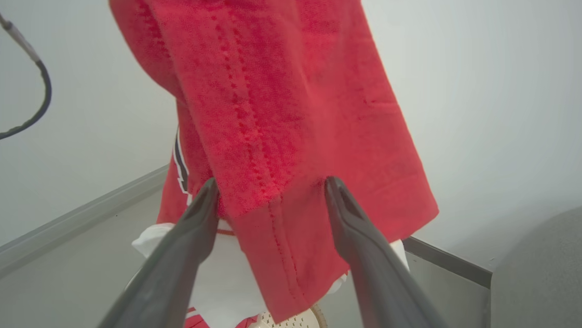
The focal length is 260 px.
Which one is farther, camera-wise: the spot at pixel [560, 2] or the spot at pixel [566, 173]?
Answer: The spot at pixel [566, 173].
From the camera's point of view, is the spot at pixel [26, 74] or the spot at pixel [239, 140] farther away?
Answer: The spot at pixel [26, 74].
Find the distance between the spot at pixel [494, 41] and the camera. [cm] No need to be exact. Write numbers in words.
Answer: Forty-three centimetres.
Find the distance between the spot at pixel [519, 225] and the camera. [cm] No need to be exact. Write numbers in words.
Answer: Fifty-one centimetres.
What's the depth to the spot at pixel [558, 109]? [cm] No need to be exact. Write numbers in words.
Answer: Forty-two centimetres.
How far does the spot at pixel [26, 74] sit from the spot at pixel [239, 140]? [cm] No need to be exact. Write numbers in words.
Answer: Sixty-three centimetres.
